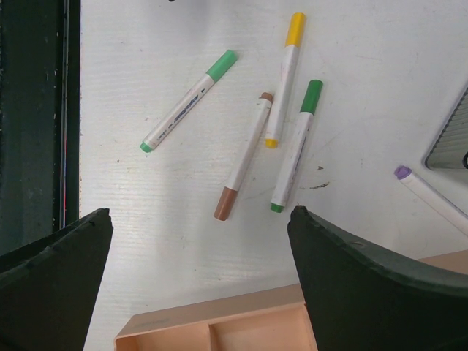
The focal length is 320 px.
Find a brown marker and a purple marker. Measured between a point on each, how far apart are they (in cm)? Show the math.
Brown marker: pixel (262, 106), depth ≈ 28.2 cm
Purple marker: pixel (409, 178), depth ≈ 27.5 cm
Difference in the image plane ≈ 14.4 cm
Depth difference = 28.2 − 27.5 = 0.7 cm
Straight-line distance = √(difference in the image plane² + depth difference²) = √(14.4² + 0.7²) = 14.4 cm
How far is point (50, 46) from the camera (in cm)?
32.1
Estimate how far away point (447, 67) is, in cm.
27.4
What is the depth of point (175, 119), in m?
0.298
